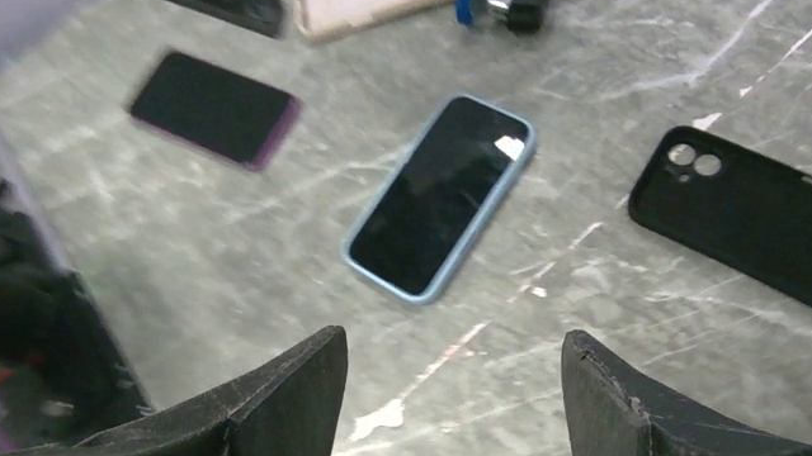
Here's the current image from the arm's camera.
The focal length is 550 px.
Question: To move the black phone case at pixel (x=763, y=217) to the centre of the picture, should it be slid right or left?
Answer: left

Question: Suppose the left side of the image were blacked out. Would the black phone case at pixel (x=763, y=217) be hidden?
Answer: no

